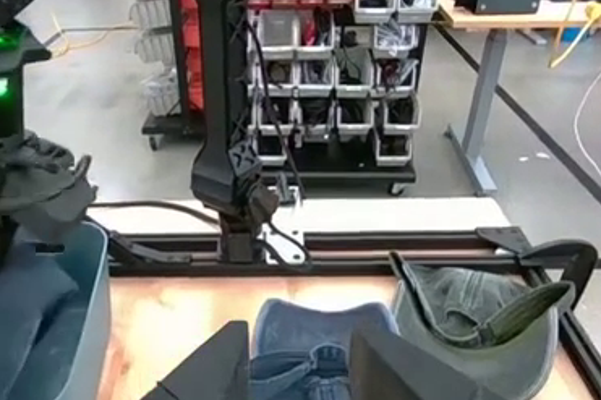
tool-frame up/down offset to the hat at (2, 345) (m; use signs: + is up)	-0.185
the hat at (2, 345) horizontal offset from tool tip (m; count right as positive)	-0.227
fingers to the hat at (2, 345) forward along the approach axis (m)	0.306
